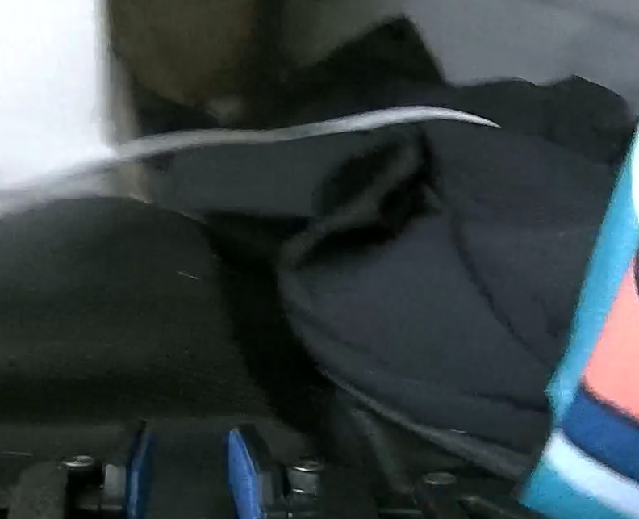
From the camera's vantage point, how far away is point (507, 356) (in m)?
0.233

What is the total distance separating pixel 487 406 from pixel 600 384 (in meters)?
0.129

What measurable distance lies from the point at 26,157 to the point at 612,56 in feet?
1.429

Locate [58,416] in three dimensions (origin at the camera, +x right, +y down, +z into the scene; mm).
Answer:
(-77, 47, 162)

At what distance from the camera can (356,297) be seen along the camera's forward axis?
26.4 cm

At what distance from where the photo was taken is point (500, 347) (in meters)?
0.235

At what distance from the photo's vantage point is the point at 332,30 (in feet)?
1.376

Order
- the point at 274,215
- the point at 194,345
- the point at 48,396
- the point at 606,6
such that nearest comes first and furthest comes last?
the point at 48,396, the point at 194,345, the point at 274,215, the point at 606,6

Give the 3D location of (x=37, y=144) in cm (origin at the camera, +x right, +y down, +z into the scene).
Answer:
(-13.4, -5.8, 26.3)

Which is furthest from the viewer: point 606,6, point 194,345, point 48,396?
point 606,6

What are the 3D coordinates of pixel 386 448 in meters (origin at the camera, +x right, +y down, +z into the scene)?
(0.028, 0.074, 0.230)

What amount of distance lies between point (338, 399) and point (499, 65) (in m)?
0.306

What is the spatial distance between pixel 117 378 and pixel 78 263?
51mm

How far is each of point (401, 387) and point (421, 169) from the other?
129 millimetres

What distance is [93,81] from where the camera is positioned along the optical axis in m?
0.258

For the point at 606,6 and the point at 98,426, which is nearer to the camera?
the point at 98,426

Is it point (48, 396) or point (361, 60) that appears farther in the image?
point (361, 60)

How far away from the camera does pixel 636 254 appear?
10.2 centimetres

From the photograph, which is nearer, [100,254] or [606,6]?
[100,254]

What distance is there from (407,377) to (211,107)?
1.085ft

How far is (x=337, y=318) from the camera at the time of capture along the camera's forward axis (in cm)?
25.9

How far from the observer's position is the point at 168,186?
274mm

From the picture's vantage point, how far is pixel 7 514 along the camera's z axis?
73 mm
